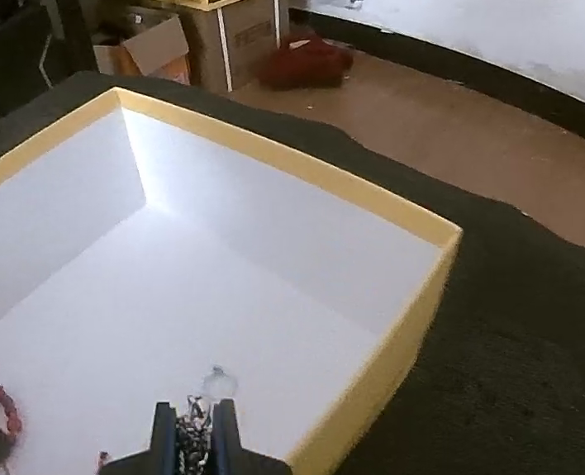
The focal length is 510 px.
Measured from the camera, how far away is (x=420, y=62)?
151.6 centimetres

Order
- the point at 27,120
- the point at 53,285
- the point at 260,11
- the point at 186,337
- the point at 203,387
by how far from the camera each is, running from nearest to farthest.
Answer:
the point at 203,387
the point at 186,337
the point at 53,285
the point at 27,120
the point at 260,11

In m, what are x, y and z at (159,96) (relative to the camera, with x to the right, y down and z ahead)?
(-0.141, -0.158, 0.531)

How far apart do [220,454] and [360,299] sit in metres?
0.196

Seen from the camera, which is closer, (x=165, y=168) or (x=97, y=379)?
(x=97, y=379)

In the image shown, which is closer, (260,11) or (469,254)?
(469,254)

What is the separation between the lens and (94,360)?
286mm

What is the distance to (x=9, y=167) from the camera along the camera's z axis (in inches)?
10.68

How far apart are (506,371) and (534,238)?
0.134 metres

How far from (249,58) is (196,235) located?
1.171 m

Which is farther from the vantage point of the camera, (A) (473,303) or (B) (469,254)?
(B) (469,254)

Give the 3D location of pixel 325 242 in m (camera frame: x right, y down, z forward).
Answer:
(0.018, 0.003, 0.276)

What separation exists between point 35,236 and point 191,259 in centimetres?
10.9

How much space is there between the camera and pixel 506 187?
3.769ft

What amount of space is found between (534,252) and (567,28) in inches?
45.75

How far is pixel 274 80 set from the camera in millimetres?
1419

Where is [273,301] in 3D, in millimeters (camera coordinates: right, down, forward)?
(-12, 40, 318)

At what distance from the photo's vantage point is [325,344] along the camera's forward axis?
0.968ft

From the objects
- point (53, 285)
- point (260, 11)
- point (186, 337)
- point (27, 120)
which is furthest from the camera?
point (260, 11)

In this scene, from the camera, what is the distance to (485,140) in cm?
128.3

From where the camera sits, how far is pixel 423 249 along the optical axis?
232mm

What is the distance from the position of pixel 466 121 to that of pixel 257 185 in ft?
3.968

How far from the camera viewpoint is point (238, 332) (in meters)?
0.303
